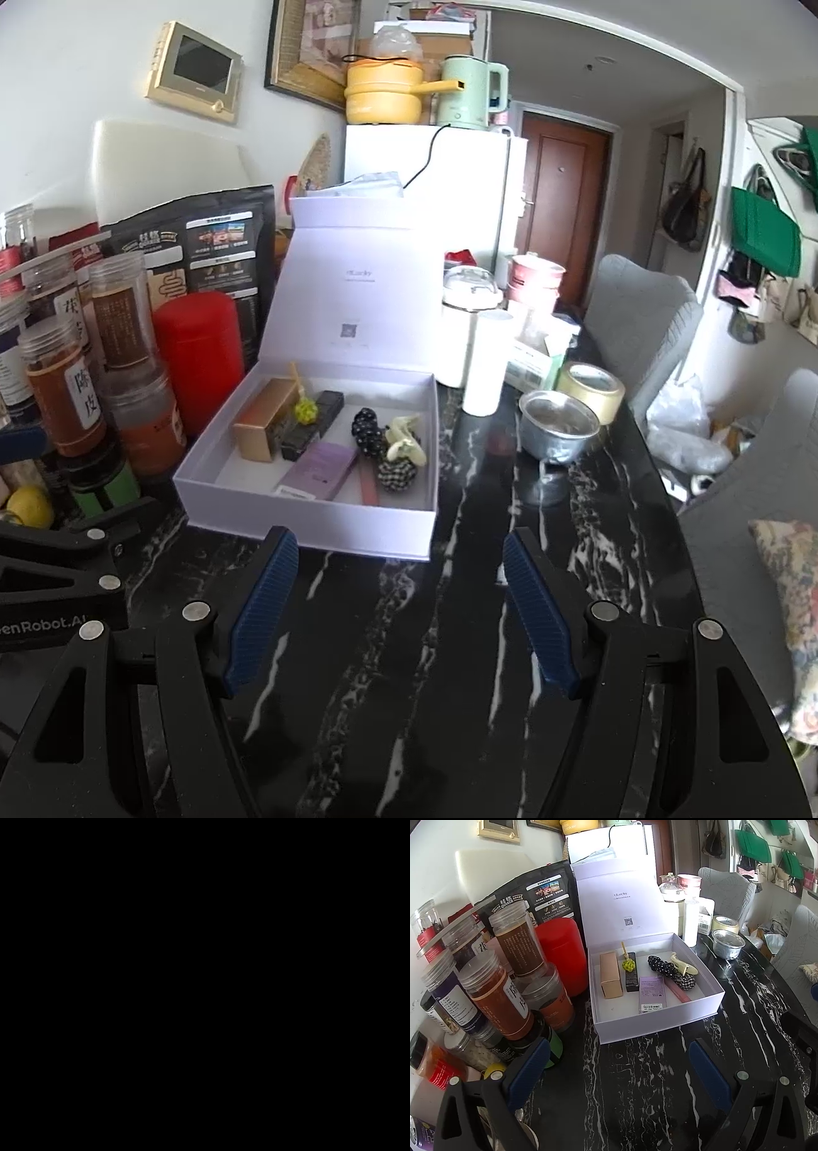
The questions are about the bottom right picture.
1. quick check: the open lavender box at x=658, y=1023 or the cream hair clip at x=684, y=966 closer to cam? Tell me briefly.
The open lavender box, I think.
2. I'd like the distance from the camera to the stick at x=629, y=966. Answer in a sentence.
The depth is 35.6 cm.
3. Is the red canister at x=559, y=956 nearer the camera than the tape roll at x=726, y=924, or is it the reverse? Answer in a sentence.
The nearer one is the red canister.
